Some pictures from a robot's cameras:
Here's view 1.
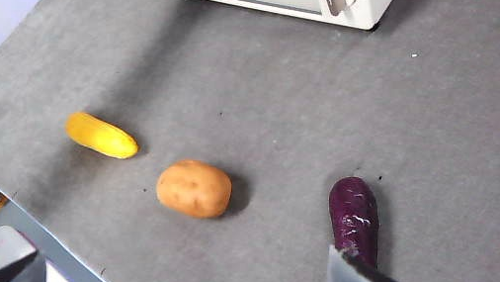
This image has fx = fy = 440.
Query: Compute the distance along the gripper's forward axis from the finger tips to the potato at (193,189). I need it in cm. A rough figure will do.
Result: 32 cm
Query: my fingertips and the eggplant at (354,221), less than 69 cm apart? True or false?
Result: true
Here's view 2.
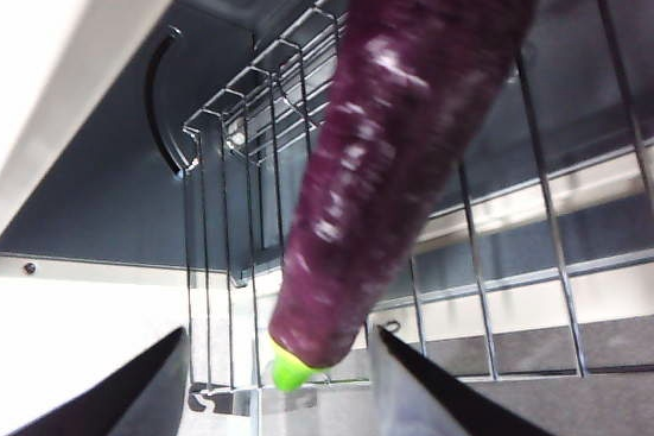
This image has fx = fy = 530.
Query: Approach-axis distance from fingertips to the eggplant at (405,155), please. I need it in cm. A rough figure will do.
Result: 2 cm
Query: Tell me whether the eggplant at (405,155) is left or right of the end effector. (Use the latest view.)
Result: right
